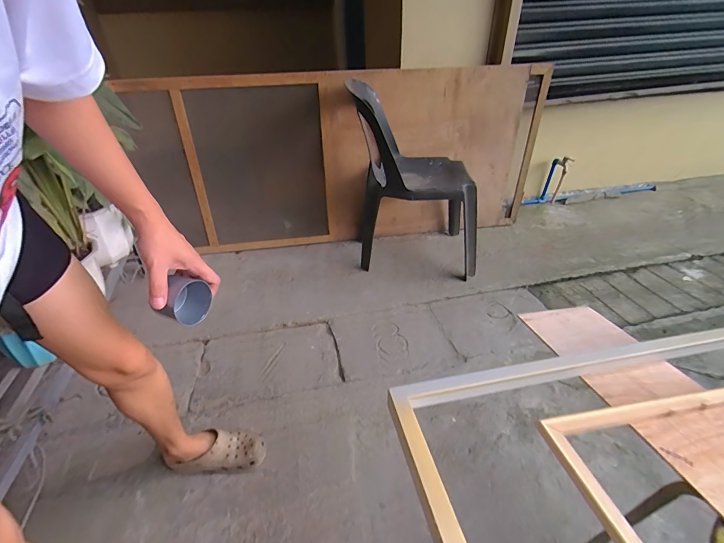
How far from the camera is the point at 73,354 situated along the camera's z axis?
1.905 ft

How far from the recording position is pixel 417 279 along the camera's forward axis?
1642mm

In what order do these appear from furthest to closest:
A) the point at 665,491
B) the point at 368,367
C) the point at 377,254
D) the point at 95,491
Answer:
the point at 377,254, the point at 368,367, the point at 95,491, the point at 665,491

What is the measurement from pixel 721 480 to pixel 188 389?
1.235 meters

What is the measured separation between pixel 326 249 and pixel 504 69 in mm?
1148

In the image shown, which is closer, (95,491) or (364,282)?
(95,491)

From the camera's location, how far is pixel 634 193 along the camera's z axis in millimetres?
2337

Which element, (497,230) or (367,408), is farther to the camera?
(497,230)

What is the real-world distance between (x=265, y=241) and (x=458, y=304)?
3.182 feet

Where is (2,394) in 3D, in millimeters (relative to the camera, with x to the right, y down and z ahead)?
(-952, 325, 974)

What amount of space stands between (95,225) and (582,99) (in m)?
2.267

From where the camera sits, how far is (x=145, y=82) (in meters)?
1.405

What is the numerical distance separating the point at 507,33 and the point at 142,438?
2073mm

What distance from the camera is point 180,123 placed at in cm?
152.1

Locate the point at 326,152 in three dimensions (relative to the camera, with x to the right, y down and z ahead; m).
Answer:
(-0.165, -0.552, 1.699)

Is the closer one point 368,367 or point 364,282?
point 368,367

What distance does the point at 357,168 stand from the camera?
165.7 centimetres

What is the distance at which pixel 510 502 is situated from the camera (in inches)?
34.67

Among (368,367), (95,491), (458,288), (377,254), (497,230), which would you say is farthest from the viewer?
(497,230)

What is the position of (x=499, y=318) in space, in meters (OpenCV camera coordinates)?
(0.529, 0.180, 1.417)

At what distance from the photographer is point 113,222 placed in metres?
1.330

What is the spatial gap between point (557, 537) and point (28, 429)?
1.224 metres

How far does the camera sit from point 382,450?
3.232ft
